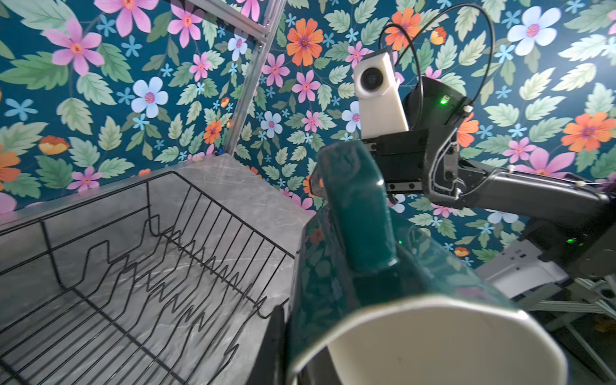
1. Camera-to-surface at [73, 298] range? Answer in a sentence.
It's roughly 0.308 m from the lens.
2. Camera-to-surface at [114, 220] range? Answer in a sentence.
It's roughly 0.389 m from the lens.
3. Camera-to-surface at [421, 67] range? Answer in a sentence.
It's roughly 0.611 m from the lens.
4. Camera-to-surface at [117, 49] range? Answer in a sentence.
It's roughly 0.380 m from the lens.
